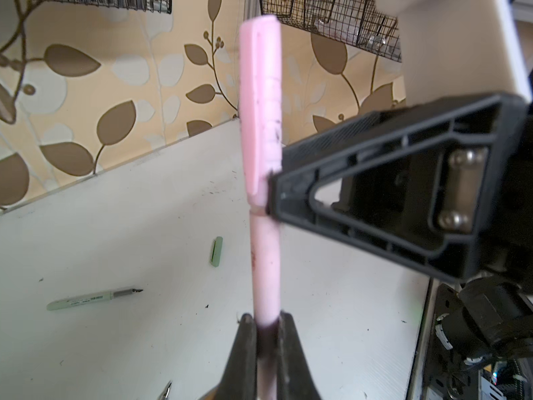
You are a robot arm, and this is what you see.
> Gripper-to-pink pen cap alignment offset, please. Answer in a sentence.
0.003 meters left and 0.081 meters up should do it.
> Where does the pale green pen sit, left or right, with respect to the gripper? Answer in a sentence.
For the pale green pen, it's left.
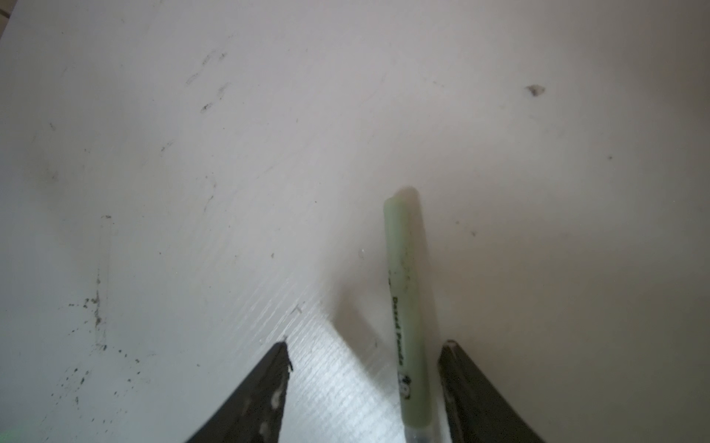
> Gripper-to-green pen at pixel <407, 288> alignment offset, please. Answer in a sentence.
0.018 meters right and 0.019 meters up should do it.
